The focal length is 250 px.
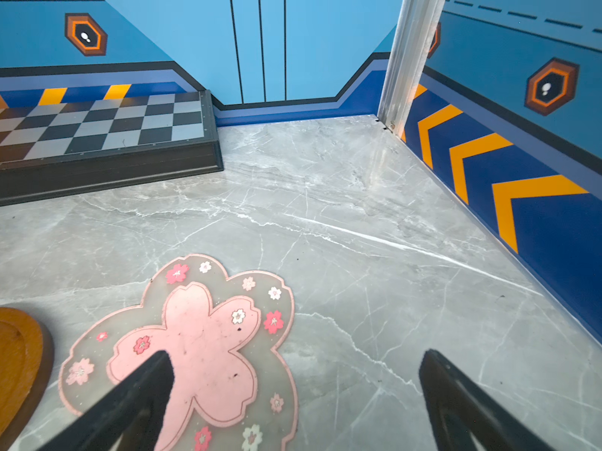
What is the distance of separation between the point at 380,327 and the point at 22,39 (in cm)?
50.8

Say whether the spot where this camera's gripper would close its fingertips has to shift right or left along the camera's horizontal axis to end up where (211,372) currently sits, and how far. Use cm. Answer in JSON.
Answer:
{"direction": "left", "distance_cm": 5.5}

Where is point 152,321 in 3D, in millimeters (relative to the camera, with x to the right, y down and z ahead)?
(-109, 65, 185)

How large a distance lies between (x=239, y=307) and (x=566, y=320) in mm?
251

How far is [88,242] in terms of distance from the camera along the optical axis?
0.758 feet

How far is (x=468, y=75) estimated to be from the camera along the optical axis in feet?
1.077

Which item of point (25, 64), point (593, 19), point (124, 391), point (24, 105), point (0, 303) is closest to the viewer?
point (124, 391)

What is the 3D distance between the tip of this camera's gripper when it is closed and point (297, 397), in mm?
82

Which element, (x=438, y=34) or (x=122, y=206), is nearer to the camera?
(x=122, y=206)

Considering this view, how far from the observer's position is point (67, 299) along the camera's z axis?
0.193 metres

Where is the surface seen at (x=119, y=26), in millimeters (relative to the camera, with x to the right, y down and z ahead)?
(-234, -241, 315)

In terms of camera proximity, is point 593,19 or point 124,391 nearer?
point 124,391

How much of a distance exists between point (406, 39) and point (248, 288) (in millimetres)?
416

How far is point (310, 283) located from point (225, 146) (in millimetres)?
233

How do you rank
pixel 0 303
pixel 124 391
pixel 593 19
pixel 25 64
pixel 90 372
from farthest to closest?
pixel 25 64, pixel 593 19, pixel 0 303, pixel 90 372, pixel 124 391

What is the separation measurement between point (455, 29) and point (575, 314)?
342 millimetres

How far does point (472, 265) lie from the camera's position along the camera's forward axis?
0.233 metres

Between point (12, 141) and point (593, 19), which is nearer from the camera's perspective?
point (593, 19)

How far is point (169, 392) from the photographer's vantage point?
0.095m

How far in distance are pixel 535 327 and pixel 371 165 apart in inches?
8.58

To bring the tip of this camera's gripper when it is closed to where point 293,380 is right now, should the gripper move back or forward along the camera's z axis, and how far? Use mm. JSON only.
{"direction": "forward", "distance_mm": 69}

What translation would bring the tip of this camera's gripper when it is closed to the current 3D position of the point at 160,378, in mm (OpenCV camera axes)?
(-45, 2, -8)

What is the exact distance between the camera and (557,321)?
200 mm

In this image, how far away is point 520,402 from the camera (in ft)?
0.539

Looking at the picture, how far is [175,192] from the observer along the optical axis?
28.2 centimetres

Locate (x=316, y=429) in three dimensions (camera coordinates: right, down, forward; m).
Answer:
(0.009, 0.111, 0.150)

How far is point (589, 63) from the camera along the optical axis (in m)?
0.220
